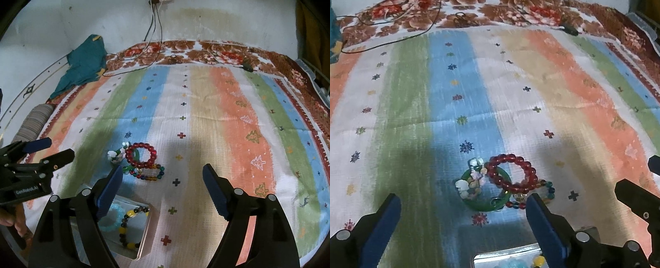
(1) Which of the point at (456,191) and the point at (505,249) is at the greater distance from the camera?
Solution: The point at (456,191) is further away.
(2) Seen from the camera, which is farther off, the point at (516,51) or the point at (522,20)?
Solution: The point at (522,20) is the farther one.
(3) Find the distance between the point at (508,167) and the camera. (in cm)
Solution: Roughly 29.3 cm.
